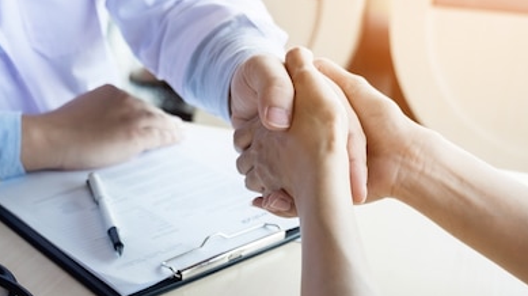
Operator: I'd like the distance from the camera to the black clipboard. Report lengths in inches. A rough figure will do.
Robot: 42 inches
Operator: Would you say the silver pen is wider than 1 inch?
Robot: No
